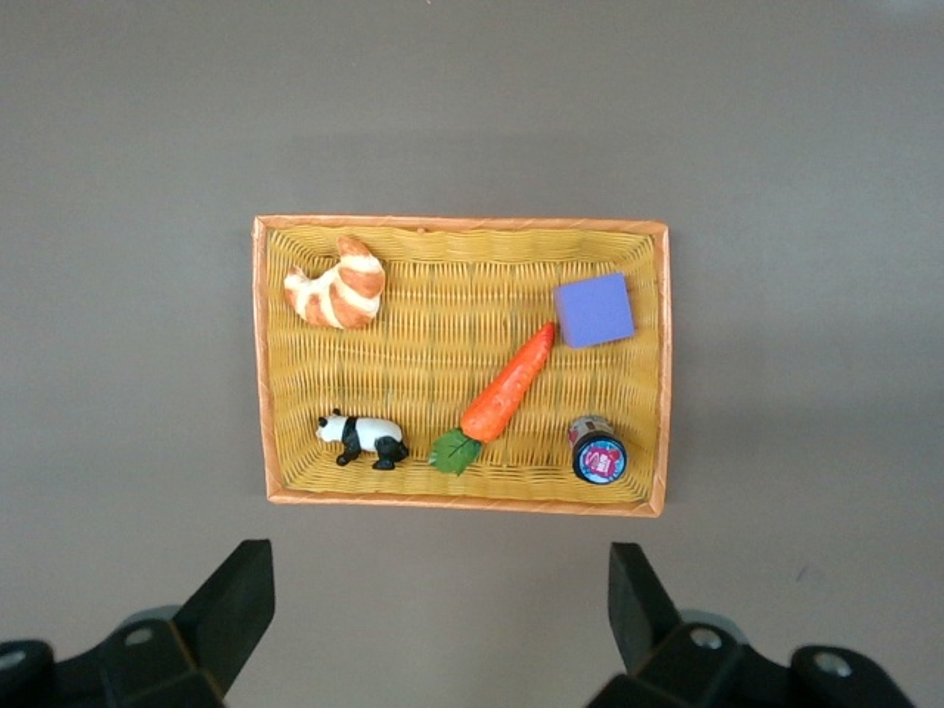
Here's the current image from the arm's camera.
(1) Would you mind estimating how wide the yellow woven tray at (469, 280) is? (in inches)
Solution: I'd say 10.9 inches.
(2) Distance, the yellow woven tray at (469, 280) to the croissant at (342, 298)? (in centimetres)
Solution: That's roughly 13.2 centimetres.
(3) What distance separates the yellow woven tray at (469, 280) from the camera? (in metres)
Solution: It's about 0.599 metres away.
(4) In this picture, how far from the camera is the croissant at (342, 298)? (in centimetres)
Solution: 56.0 centimetres from the camera.
